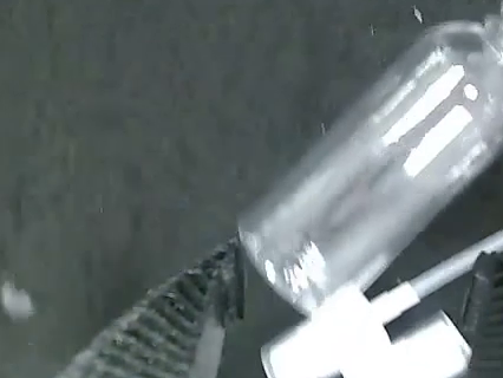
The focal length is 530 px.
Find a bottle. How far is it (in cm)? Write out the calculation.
Pixel: (451, 104)
Edges: (363, 97), (459, 192)
Apparent size = sqrt((459 - 363)^2 + (192 - 97)^2) = 135 px
True size ≈ 4.3 cm
Distance from the camera = focal length * true size / apparent size = 530 * 4.3 / 135 = 16.9 cm
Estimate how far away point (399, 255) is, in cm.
18.6
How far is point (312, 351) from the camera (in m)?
0.18
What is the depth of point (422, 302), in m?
0.19
